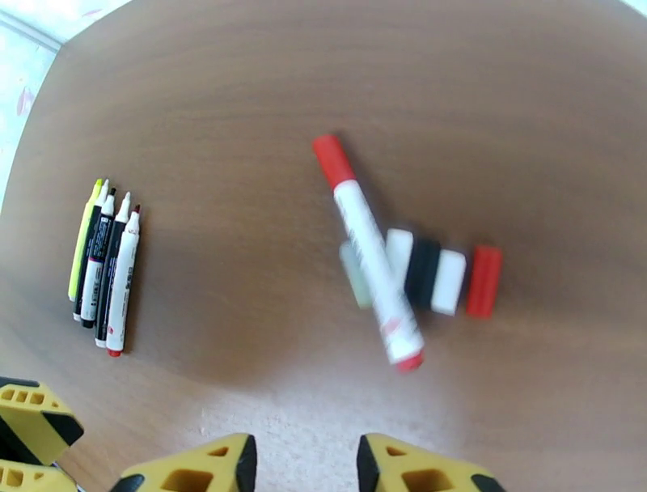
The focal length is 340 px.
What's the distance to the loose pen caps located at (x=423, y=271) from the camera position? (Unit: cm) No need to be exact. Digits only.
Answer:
18
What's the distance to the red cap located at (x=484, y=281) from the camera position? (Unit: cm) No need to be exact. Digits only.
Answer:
17
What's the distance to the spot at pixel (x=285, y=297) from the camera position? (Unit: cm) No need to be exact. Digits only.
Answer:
22
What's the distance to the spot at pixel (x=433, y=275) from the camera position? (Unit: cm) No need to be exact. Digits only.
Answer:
18
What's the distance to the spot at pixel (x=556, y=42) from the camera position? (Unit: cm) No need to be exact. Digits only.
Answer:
17
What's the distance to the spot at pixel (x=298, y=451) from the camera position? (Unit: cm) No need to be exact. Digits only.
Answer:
21
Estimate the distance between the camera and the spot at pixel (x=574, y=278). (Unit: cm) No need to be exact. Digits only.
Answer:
17
